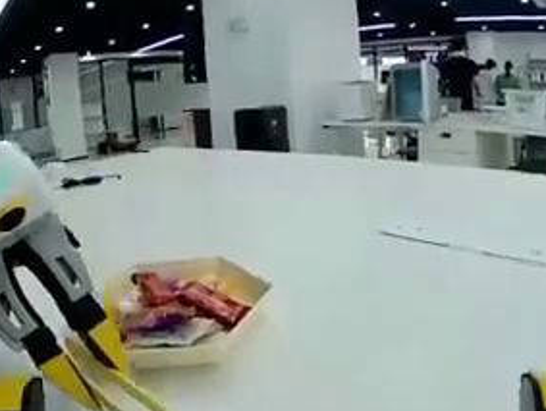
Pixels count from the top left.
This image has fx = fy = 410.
**How far does the table at pixel (483, 375) lie from the point of view of this shot (inches)? Format: JSON**
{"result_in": 11.4}

**Who's closer to the camera, pixel (242, 6) or the tray at pixel (190, 307)? Format: JSON**
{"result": "tray at pixel (190, 307)"}

**What's the distance to the white pillar at pixel (280, 27) from the camera position (inches)? Format: JSON**
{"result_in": 118.5}

**How far from the camera would you say pixel (323, 267) is (inches)? Format: JSON**
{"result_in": 21.3}

**Estimate depth: pixel (259, 238). (in inches) Format: JSON**
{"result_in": 26.4}

**Find the distance between pixel (261, 217) and the camera. (in inches) Format: JSON**
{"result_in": 30.9}

**Find the real distance, not the image one, between the tray at pixel (190, 307) and pixel (242, 6). (in inches) Format: JSON**
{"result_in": 131.0}

**Is pixel (0, 128) nearer to the point the photo was taken from than pixel (340, 265)? Format: JSON**
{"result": false}

